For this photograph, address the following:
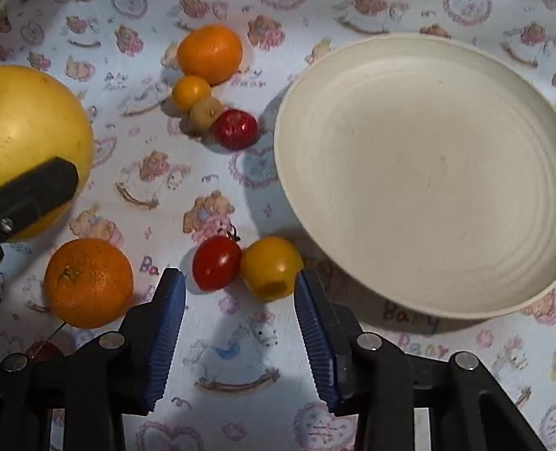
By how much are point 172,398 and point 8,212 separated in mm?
115

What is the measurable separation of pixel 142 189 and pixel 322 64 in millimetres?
144

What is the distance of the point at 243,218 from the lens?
0.19 m

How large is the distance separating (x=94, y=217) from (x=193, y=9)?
6.88 inches

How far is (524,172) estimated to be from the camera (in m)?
0.17

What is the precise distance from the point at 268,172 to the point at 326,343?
136 mm

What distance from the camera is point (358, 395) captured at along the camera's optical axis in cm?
6.5

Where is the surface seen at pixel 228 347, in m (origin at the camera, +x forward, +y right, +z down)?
(0.155, -0.023, 0.060)

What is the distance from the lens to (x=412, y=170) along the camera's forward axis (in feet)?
0.59

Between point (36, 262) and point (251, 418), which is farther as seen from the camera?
point (36, 262)

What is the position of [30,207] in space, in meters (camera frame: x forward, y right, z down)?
(0.093, -0.085, -0.004)

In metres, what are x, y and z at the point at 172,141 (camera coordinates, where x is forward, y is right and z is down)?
(0.221, -0.073, -0.059)

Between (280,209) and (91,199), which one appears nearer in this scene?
(280,209)

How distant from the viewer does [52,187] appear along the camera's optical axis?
0.11 metres

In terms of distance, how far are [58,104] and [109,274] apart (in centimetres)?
8.4

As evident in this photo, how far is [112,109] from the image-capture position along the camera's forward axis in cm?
25.0

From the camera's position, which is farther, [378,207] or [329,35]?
[329,35]

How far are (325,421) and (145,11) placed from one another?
1.020ft

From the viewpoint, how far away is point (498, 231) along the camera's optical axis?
6.17 inches

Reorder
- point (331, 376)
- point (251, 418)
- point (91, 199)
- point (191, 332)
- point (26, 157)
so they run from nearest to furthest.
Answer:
point (331, 376), point (26, 157), point (251, 418), point (191, 332), point (91, 199)

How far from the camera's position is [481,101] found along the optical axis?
19.2 centimetres

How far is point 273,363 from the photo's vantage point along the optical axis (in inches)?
5.86

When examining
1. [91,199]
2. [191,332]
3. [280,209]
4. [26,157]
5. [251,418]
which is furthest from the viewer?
[91,199]
